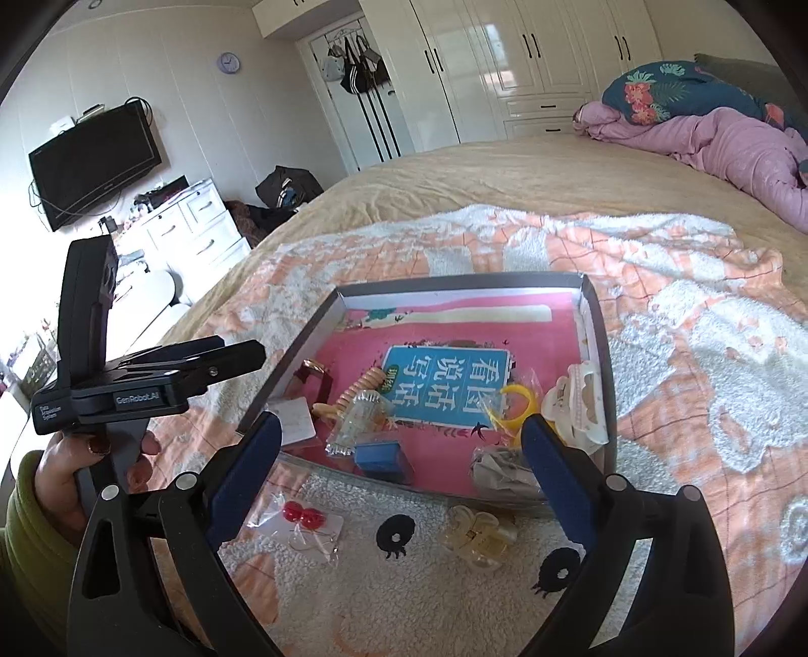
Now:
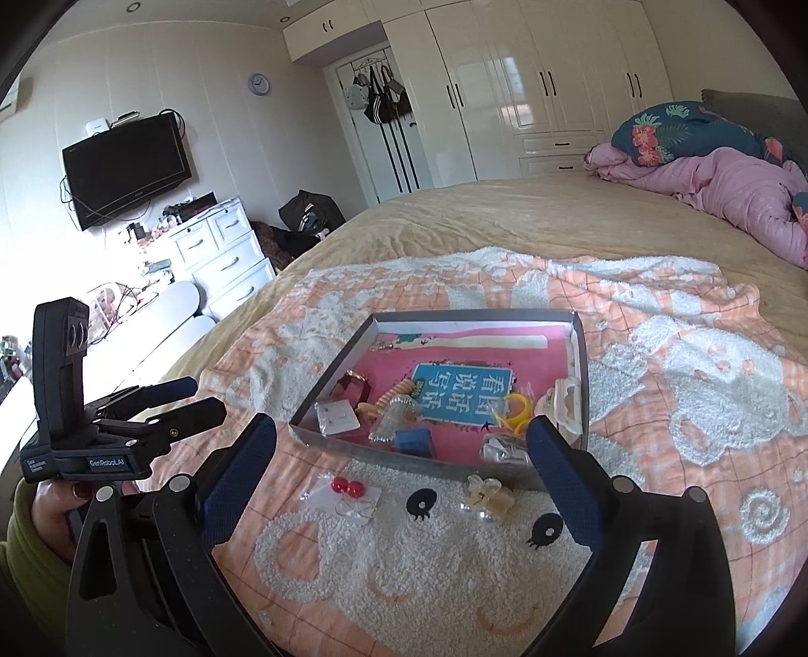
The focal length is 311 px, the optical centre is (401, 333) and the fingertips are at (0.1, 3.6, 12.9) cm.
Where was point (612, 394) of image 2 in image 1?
[638, 382]
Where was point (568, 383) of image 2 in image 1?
[584, 370]
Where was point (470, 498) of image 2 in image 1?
[457, 536]
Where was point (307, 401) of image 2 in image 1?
[258, 400]
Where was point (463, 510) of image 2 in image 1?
[449, 548]
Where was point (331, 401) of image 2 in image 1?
[286, 399]
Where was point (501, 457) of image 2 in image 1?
[498, 481]
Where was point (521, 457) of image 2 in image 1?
[526, 481]
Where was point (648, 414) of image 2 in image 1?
[683, 407]
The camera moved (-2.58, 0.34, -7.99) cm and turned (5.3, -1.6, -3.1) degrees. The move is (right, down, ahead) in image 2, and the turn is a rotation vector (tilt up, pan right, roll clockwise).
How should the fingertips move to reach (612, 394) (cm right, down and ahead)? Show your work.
Match in image 1: (638, 382)
Lens distortion: too large to triangulate
Estimated depth ≈ 26.6 cm
Right of the camera ≈ 22.2 cm
Down from the camera ≈ 6.5 cm
From the fingertips = (right, down, depth) - fingertips = (22.2, 6.5, 26.6) - (0.1, 3.6, 12.9) = (22.1, 2.9, 13.7) cm
Would the fingertips close on that exact spot? no
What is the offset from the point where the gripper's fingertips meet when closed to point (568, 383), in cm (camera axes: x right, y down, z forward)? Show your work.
Match in image 1: (584, 370)
Lens distortion: large, but it mostly cancels out here
Corrected for the turn = (584, 370) rotated by (-5.3, 1.6, 3.1) degrees = (596, 411)
Disparity in x = 596 - 568 = 28 px
Pixels from centre = 596 - 401 = 195 px
Depth = (focal length × move right - pixels from centre × move ahead) / disparity = (311 × (-2.58) - 195 × (-7.99)) / 28 = (-802.38 - (-1558.05)) / 28 = 755.67 / 28 = 27.0 cm
Right of the camera ≈ 16.3 cm
Down from the camera ≈ 5.0 cm
From the fingertips = (right, down, depth) - fingertips = (16.3, 5.0, 27.0) - (0.1, 3.6, 12.9) = (16.2, 1.4, 14.1) cm
Would the fingertips close on that exact spot? no
